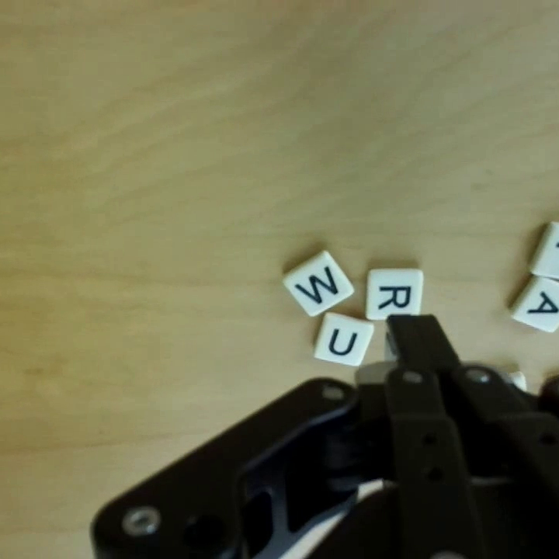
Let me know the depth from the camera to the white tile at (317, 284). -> The camera is 19.3 centimetres from the white tile at (317, 284).
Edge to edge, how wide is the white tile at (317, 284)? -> Looks like 1.9 centimetres.
